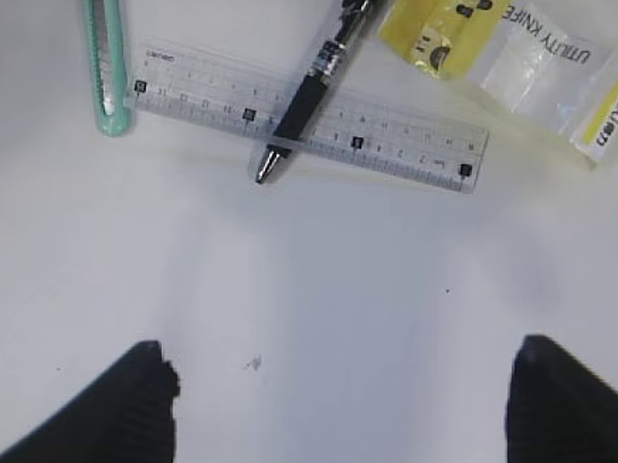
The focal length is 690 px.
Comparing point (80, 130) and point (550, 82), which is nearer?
point (550, 82)

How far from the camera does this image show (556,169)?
301 mm

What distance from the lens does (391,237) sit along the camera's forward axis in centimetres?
31.2

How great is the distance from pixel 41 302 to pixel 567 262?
0.797ft

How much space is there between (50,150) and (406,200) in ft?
0.567

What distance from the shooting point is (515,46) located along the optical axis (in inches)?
10.83

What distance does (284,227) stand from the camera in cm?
32.1

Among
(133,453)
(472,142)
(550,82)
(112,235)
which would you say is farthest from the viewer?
(112,235)

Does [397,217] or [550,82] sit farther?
[397,217]

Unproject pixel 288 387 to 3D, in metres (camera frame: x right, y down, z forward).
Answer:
(-0.009, 0.070, 0.317)

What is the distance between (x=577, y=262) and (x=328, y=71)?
0.138 metres

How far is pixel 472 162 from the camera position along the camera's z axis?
0.307 metres

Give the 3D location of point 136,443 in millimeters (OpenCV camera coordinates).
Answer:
(-24, 30, 101)

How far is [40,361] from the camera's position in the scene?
0.338 meters

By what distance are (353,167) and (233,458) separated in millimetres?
142

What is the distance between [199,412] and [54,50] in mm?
187

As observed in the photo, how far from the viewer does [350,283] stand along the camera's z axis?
1.031ft

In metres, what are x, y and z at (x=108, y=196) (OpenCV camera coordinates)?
(-0.095, -0.017, 0.336)

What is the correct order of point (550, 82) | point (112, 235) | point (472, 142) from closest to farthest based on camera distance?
point (550, 82), point (472, 142), point (112, 235)

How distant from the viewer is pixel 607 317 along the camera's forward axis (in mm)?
295

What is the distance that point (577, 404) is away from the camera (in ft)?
0.300

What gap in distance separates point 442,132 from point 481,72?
38 mm

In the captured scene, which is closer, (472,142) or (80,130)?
(472,142)
